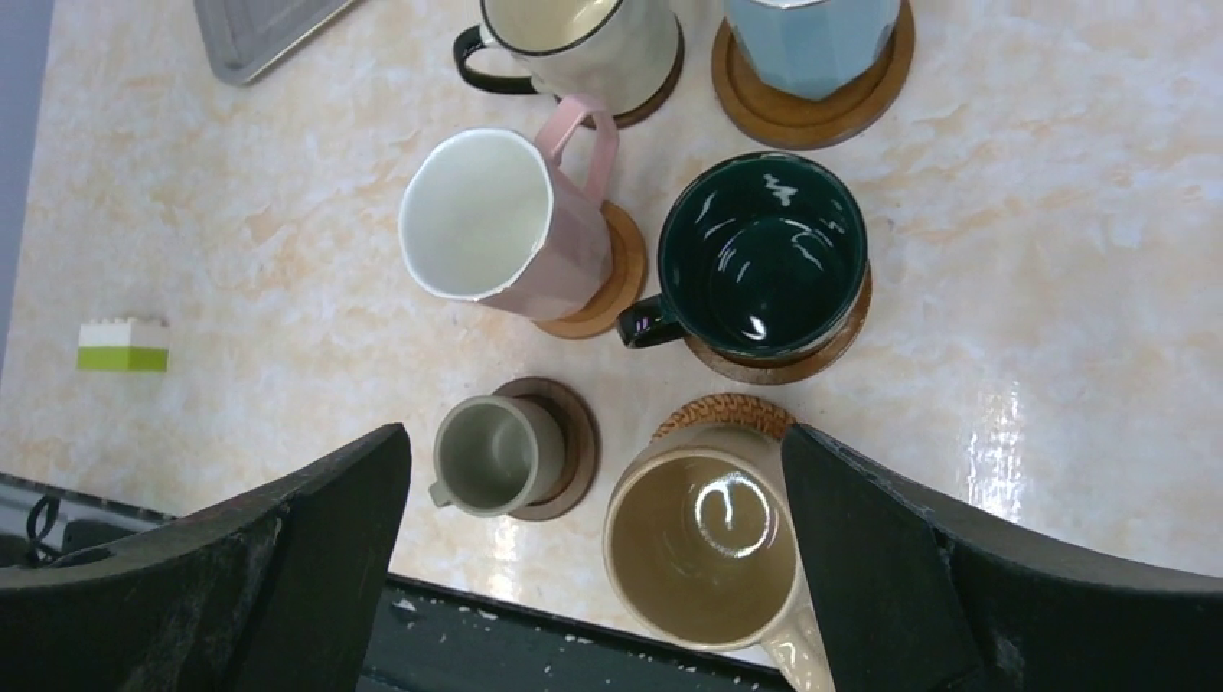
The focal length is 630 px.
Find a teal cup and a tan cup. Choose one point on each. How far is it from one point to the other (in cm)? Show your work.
Teal cup: at (762, 244), depth ≈ 33.9 cm
Tan cup: at (703, 562), depth ≈ 31.7 cm
Offset across the image ≈ 17.0 cm
Depth offset = 33.9 - 31.7 = 2.2 cm
Total distance = √(offset across the image² + depth offset²) = √(17.0² + 2.2²) = 17.1 cm
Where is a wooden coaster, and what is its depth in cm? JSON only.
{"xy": [788, 121], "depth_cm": 34.9}
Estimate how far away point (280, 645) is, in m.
0.089
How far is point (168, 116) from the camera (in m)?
0.550
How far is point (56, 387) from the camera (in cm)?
57.5
